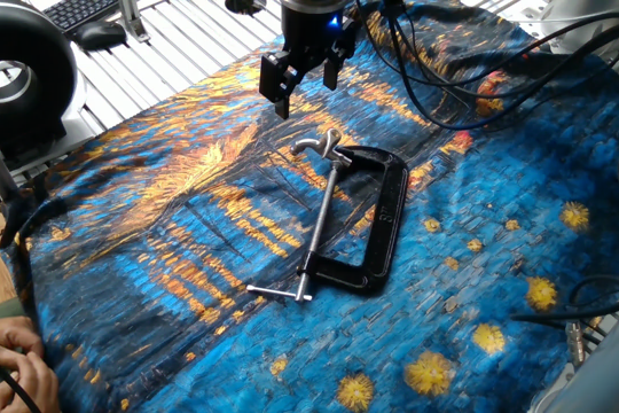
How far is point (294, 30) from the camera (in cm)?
63.2
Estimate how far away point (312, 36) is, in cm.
62.9
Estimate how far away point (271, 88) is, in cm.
66.8
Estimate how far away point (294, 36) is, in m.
0.637
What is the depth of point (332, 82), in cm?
75.3
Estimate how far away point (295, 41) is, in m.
0.642
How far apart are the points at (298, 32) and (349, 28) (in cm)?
9.6
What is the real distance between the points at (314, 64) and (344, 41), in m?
0.060
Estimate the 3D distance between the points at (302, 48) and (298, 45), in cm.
0.7
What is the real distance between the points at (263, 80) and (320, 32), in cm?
9.6
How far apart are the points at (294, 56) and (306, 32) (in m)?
0.039
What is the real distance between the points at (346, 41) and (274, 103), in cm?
12.8
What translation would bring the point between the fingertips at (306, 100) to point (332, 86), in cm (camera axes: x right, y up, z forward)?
3.8, 2.1, 0.8
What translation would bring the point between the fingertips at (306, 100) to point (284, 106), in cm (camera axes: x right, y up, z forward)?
-3.1, -1.6, -4.2
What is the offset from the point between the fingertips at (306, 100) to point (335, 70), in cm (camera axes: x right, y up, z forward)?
3.9, 3.9, -1.3
